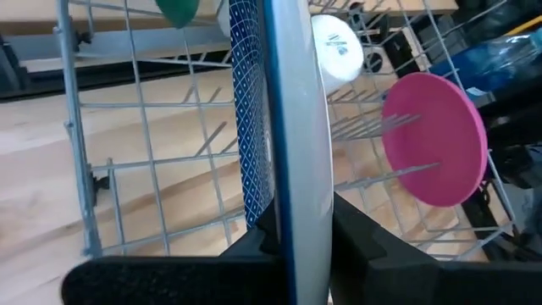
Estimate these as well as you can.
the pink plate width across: 15 cm
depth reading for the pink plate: 37 cm
